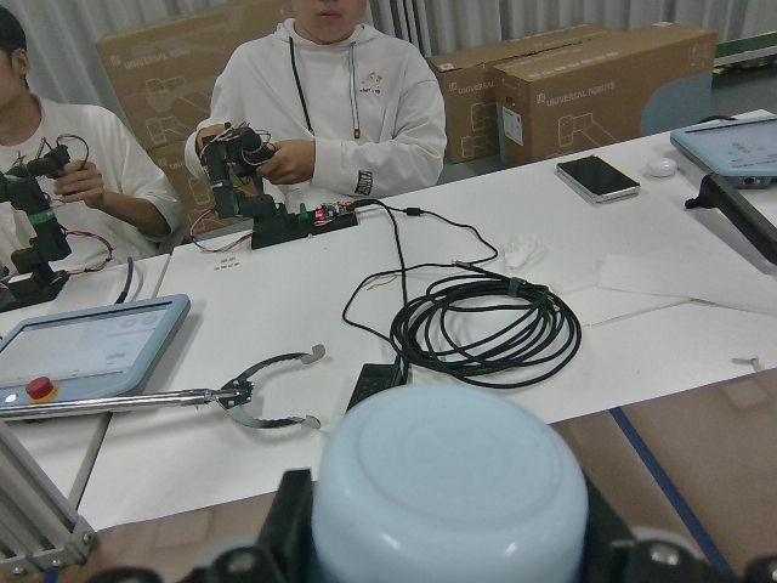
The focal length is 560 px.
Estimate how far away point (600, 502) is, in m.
0.13
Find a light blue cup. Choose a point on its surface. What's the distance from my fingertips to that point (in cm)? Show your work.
Where the fingertips would meet: pixel (432, 494), depth ≈ 16.0 cm
Light blue cup: pixel (446, 485), depth ≈ 11.2 cm
Ahead = object depth - fingertip depth = 11.2 - 16.0 = -4.8 cm
Right of the fingertips ≈ -0.1 cm
Down from the fingertips ≈ -1.9 cm
Distance = √(ahead² + right² + down²) = √((-4.8)² + (-0.1)² + (-1.9)²) = 5.2 cm
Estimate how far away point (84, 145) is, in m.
1.30
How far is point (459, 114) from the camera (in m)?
2.83
